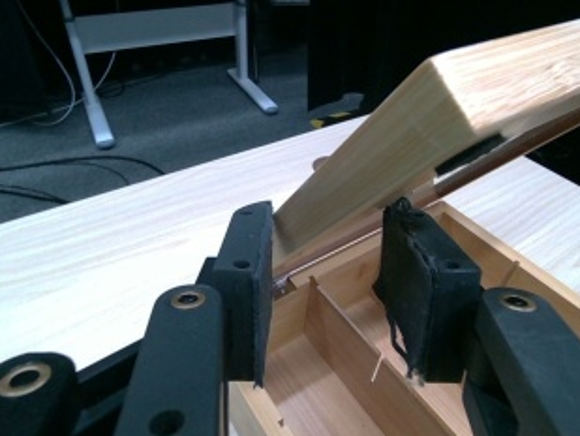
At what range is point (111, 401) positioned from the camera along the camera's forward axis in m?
0.064

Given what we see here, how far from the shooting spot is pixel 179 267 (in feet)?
1.253

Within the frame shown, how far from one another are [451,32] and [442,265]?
1513mm

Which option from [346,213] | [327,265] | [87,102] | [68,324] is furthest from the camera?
[87,102]

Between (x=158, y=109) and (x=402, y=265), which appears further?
(x=158, y=109)

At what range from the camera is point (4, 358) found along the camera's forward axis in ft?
1.005

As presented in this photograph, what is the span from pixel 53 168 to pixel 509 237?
1641 millimetres

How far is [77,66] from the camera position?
173.8 cm

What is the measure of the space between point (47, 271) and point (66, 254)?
0.076 feet

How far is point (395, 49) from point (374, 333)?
145.1cm

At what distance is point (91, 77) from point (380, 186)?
206.6 centimetres

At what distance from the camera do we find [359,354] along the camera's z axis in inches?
10.34

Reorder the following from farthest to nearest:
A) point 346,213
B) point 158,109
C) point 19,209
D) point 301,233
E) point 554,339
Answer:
point 158,109
point 19,209
point 301,233
point 346,213
point 554,339

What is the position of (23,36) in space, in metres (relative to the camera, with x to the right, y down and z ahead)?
(-0.990, -0.673, 1.504)

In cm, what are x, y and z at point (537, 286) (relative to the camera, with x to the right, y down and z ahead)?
(17.7, 4.9, 28.9)

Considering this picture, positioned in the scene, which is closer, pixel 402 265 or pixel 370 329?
pixel 402 265

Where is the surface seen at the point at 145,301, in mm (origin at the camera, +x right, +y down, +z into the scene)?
(-124, 72, 351)

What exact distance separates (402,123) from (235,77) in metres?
2.260

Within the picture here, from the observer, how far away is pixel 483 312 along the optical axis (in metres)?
0.071

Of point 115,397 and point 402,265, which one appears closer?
point 115,397

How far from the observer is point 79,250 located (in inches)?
15.39

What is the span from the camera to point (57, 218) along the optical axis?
424mm

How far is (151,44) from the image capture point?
190.7cm
